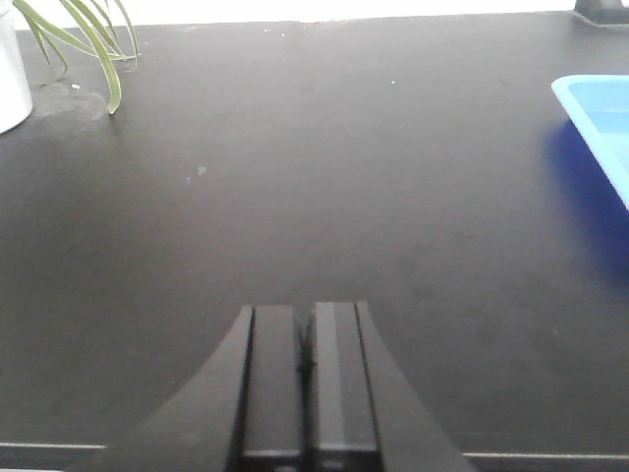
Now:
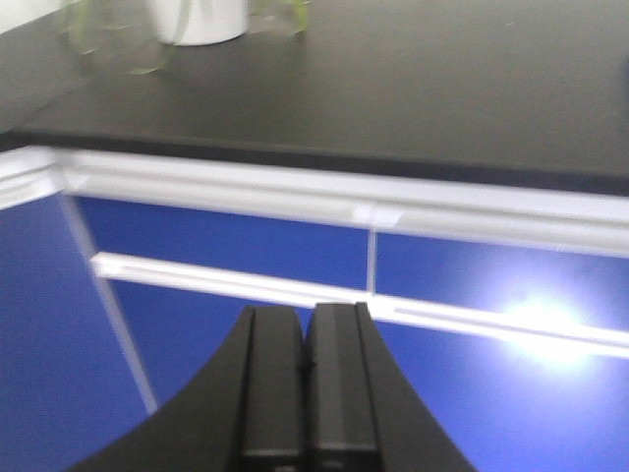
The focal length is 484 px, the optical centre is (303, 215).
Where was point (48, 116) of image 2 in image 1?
out of view
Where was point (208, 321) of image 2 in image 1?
out of view
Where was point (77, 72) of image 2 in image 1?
out of view
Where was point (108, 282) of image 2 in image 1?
out of view
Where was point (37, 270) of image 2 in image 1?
out of view
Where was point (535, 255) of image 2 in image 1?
out of view
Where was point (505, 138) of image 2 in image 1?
[403, 350]
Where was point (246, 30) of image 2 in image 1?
[29, 114]
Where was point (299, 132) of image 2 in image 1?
[42, 374]
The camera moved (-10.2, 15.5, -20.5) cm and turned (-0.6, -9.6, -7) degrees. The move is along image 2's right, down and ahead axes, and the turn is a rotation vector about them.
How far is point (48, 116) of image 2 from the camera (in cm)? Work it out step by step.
Same point in image 1: out of view, so can't triangulate
Depth by eye ~ 56.5 cm
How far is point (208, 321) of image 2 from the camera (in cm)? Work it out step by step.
Same point in image 1: out of view, so can't triangulate
Depth by eye ~ 71.0 cm
